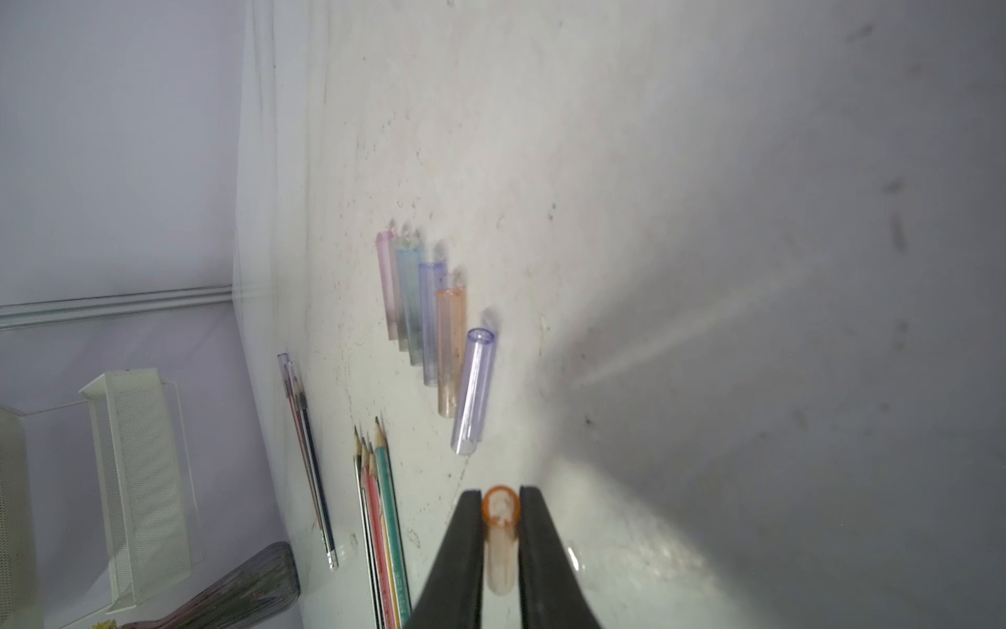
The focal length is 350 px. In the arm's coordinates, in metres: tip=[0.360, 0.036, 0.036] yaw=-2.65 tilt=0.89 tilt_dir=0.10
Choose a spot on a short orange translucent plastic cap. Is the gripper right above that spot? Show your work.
Short orange translucent plastic cap: at (500, 511)
Spot straight below the gripper: (555, 472)
Gap right in the image ≈ 0.006 m (measured parallel to the ground, though from here the point appears left of the landing spot)
Gap up in the image ≈ 0.006 m (measured parallel to the ground, though from here the point appears below the landing spot)
Image right, in the arm's axes = (cos(yaw), sin(yaw)) = (cos(-2.65), sin(-2.65)) = (-0.882, -0.472)
Image up, in the arm's axes = (-sin(yaw), cos(yaw)) = (0.472, -0.882)
Move = gap right · image right + gap up · image up = 0.006 · (-0.882, -0.472) + 0.006 · (0.472, -0.882) = (-0.002, -0.008) m
Target = tip + move = (0.360, 0.036) + (-0.002, -0.008) = (0.358, 0.028) m
Length of the move = √((-0.002)² + (-0.008)²) = 0.008 m
Lined up (within 0.02 m)? 0.008 < 0.02, so yes
